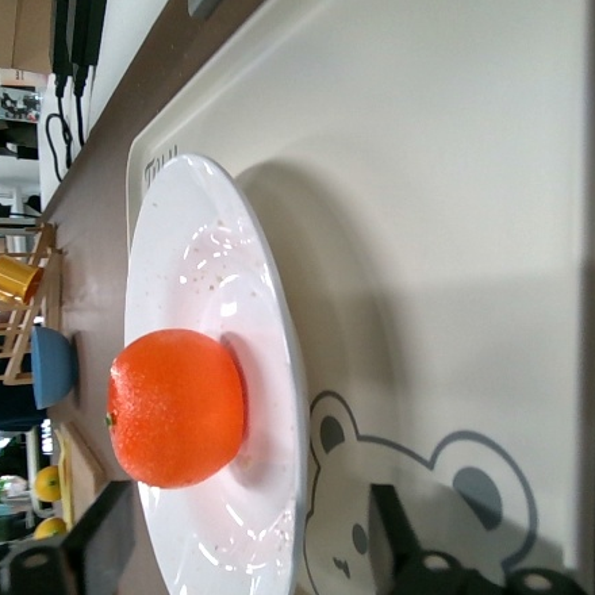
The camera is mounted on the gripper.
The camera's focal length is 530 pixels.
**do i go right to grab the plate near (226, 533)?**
No

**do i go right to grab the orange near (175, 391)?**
No

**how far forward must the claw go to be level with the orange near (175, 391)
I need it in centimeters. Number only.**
6.8

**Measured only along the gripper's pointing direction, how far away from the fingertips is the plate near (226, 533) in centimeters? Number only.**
9.2

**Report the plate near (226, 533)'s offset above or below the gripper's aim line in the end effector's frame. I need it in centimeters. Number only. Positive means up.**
-6.1

